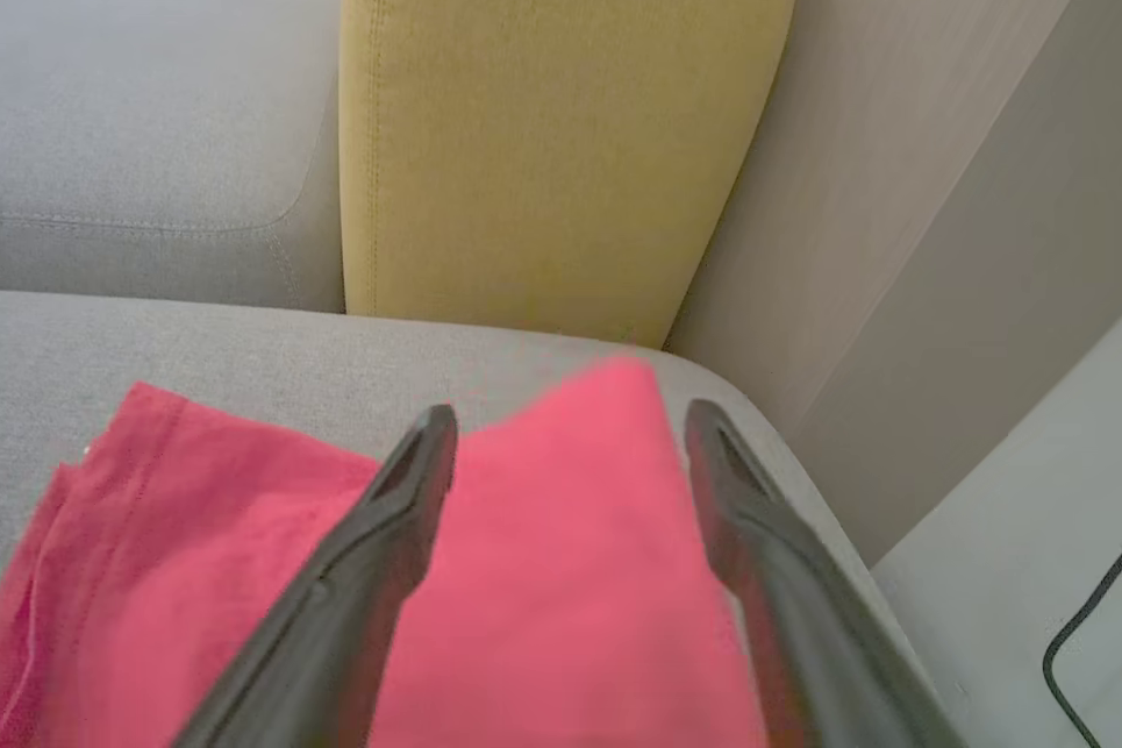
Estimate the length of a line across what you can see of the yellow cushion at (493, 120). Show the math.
Physical size ≈ 29.9 cm
Opposite edges: (340, 116), (753, 129)
Size in pixels = √((753 − 340)² + (129 − 116)²) = 413 px
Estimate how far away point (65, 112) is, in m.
0.471
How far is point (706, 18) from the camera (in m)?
0.364
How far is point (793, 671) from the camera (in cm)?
6.3
